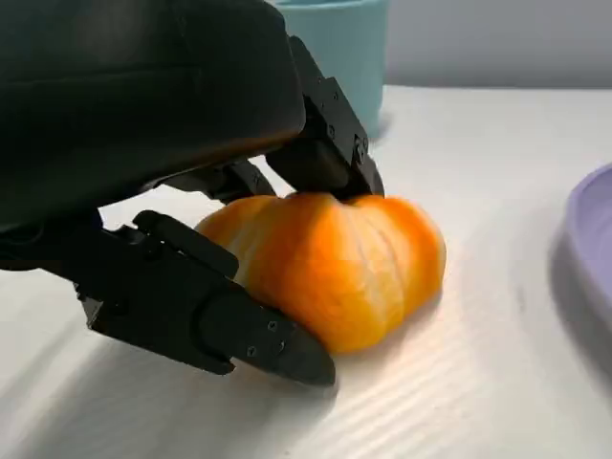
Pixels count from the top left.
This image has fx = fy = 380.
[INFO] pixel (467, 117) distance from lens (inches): 13
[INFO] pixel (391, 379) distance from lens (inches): 5
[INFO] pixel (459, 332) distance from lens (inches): 6
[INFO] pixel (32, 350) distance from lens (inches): 7
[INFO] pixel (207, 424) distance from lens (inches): 5
